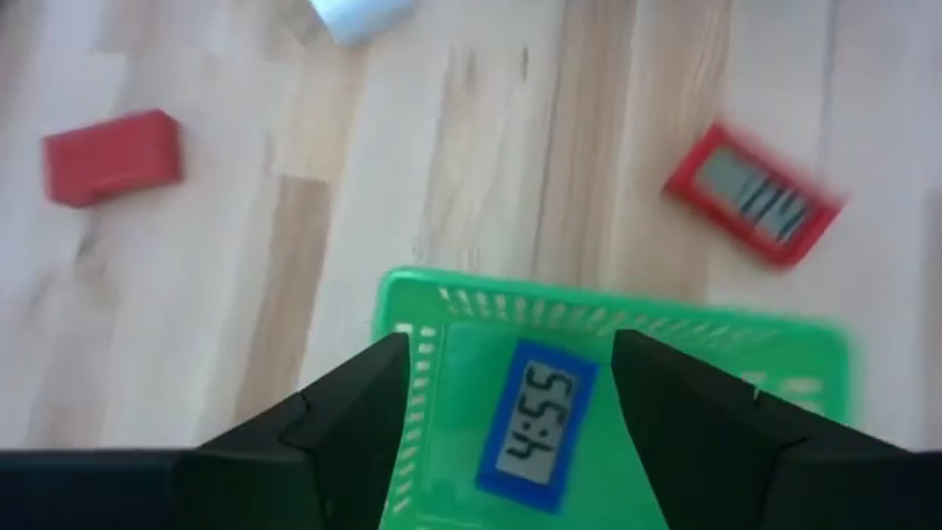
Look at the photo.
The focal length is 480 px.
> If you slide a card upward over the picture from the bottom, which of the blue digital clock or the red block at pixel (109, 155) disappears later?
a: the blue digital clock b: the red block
b
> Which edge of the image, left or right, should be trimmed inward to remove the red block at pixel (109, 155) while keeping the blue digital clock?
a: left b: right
a
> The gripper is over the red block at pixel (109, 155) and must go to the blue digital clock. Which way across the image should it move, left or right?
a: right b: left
a
